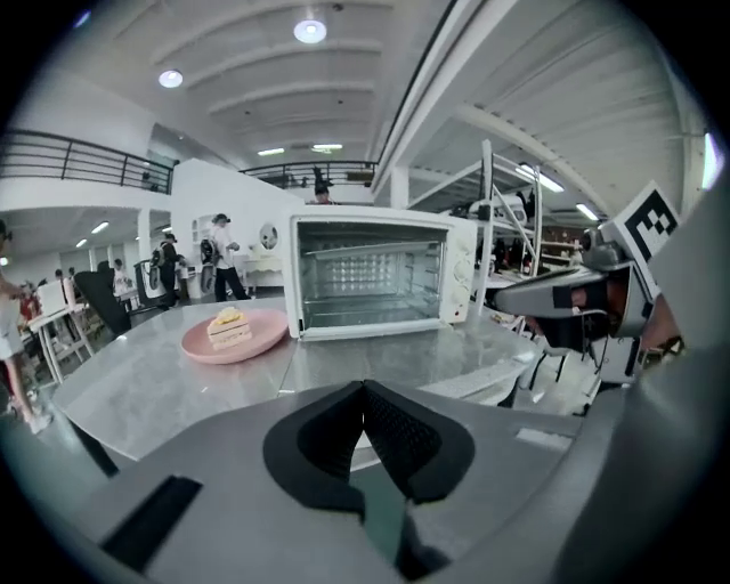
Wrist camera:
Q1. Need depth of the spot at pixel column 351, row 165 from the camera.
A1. roughly 460.2 cm

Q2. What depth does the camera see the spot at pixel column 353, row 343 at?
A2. roughly 34.8 cm

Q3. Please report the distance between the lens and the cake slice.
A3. roughly 29.5 cm

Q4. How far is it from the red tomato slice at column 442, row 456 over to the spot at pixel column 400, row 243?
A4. not in the image

